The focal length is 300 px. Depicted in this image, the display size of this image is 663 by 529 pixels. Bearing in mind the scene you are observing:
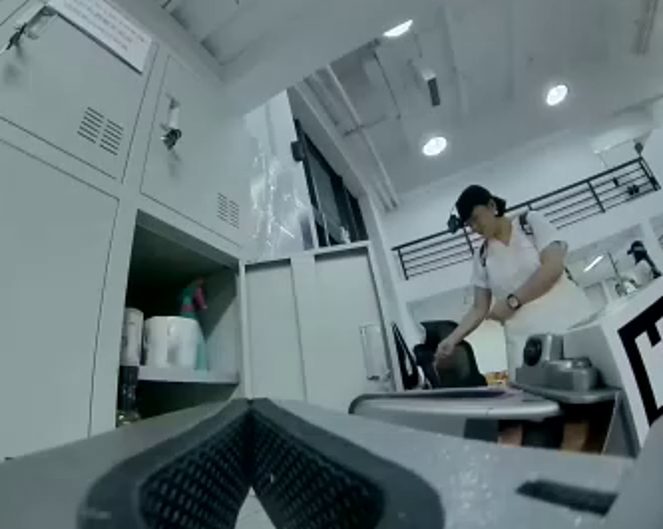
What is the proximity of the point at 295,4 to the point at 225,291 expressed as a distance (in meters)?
1.725

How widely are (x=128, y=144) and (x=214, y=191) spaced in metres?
0.204

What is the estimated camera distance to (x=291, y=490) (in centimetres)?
8.2

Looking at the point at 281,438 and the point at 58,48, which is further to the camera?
the point at 58,48

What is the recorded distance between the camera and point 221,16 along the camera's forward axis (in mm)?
1347

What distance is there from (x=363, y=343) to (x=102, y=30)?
0.750 metres

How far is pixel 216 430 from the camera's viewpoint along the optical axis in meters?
0.082

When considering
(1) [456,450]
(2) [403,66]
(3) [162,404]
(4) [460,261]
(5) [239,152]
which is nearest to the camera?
(1) [456,450]

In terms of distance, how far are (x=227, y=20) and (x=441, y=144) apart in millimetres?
4487

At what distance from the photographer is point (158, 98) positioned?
1.527 ft

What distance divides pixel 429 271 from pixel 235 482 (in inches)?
216.76

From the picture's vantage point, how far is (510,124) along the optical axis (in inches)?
190.91

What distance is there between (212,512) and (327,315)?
0.472 meters

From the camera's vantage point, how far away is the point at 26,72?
0.218 metres

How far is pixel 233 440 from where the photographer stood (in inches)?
3.57

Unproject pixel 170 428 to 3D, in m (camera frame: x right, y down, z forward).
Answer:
(-0.047, 0.053, 0.078)

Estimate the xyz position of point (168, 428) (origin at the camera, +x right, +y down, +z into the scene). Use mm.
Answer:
(-48, 53, 78)

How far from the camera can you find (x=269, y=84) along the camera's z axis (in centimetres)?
163.2

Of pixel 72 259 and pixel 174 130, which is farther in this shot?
pixel 174 130

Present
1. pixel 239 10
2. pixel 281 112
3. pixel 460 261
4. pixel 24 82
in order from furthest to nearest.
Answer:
1. pixel 460 261
2. pixel 281 112
3. pixel 239 10
4. pixel 24 82

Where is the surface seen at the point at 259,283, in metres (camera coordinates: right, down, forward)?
(-0.138, 0.038, 0.573)

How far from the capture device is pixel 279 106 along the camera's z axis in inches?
106.33

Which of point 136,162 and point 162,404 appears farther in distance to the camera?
point 162,404
